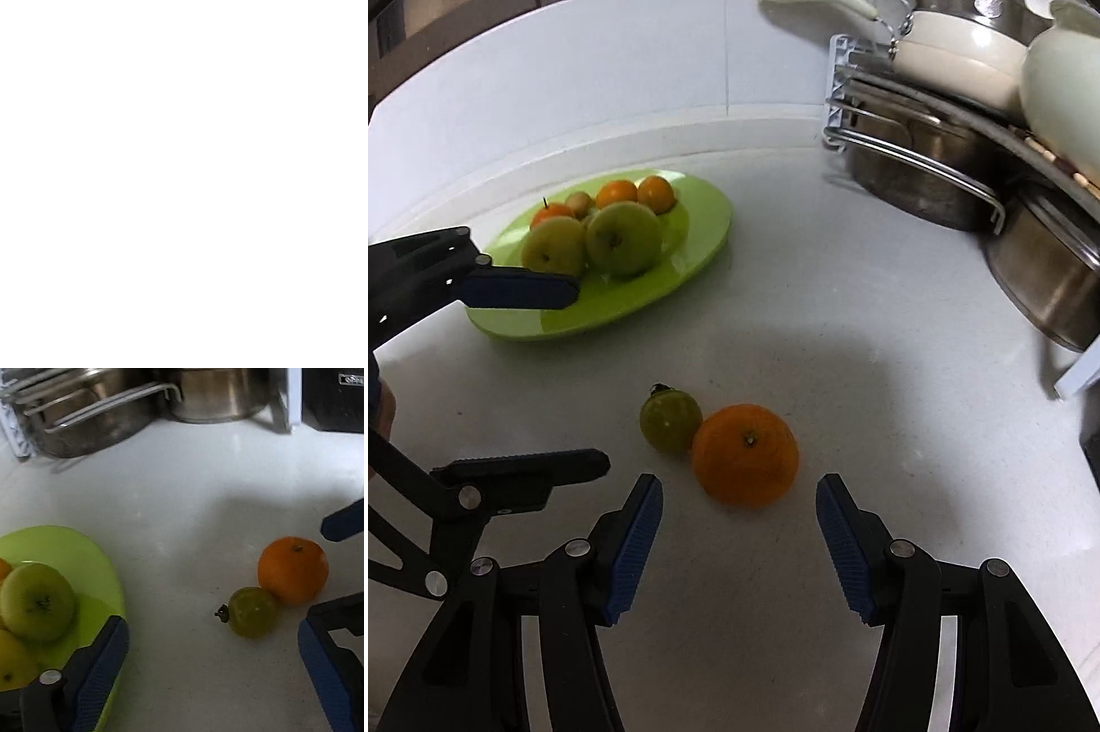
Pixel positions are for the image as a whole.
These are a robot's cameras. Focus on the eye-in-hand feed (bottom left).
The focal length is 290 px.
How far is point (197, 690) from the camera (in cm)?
14.0
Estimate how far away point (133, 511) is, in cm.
24.8
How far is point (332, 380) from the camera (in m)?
0.270
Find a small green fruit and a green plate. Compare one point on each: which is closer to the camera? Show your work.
Small green fruit: pixel (253, 612), depth ≈ 14.5 cm
Green plate: pixel (104, 564), depth ≈ 18.2 cm
Comparison: 14.5 < 18.2
Answer: small green fruit
